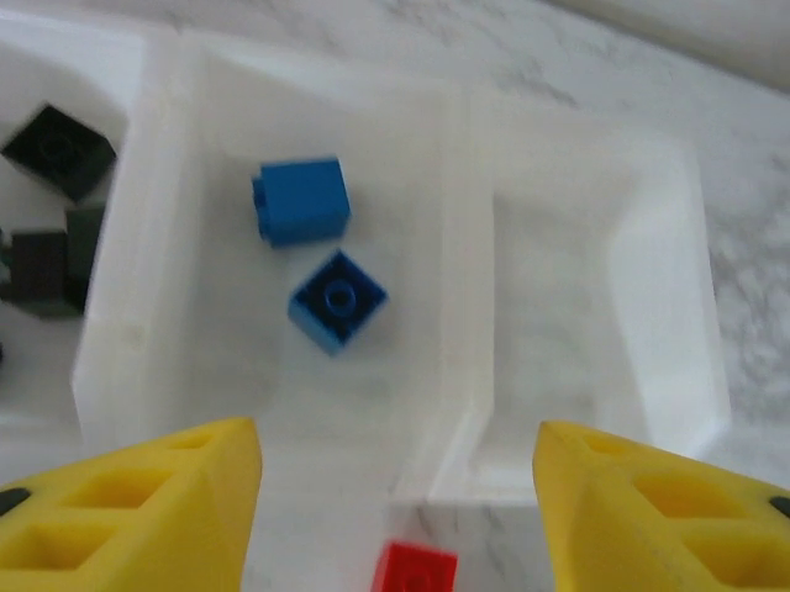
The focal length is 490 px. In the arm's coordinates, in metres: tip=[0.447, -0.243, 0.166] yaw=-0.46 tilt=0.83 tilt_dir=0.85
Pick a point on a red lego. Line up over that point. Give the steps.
Red lego: pixel (415, 570)
Spot straight below the gripper: (315, 437)
Error right in the image ≈ 0.045 m
Error up in the image ≈ -0.056 m
Image right, in the arm's axes = (cos(yaw), sin(yaw)) = (cos(-0.46), sin(-0.46)) = (0.896, -0.444)
Image up, in the arm's axes = (-sin(yaw), cos(yaw)) = (0.444, 0.896)
Move = error right * image right + error up * image up = 0.045 * (0.896, -0.444) + (-0.056) * (0.444, 0.896) = (0.015, -0.070) m
New position = tip + move = (0.447, -0.243) + (0.015, -0.070) = (0.462, -0.313) m
Length of the move = sqrt(0.015^2 + (-0.070)^2) = 0.072 m
Lined up to begin with (within 0.02 m)? 0.072 >= 0.02, so no
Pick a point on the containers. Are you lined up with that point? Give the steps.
Containers: pixel (463, 247)
Spot straight below the gripper: (315, 437)
Error right in the image ≈ 0.045 m
Error up in the image ≈ 0.074 m
Image right, in the arm's axes = (cos(yaw), sin(yaw)) = (cos(-0.46), sin(-0.46)) = (0.896, -0.444)
Image up, in the arm's axes = (-sin(yaw), cos(yaw)) = (0.444, 0.896)
Move = error right * image right + error up * image up = 0.045 * (0.896, -0.444) + 0.074 * (0.444, 0.896) = (0.073, 0.046) m
New position = tip + move = (0.447, -0.243) + (0.073, 0.046) = (0.520, -0.197) m
Length of the move = sqrt(0.073^2 + 0.046^2) = 0.086 m
Lined up (within 0.02 m)? 0.086 >= 0.02, so no
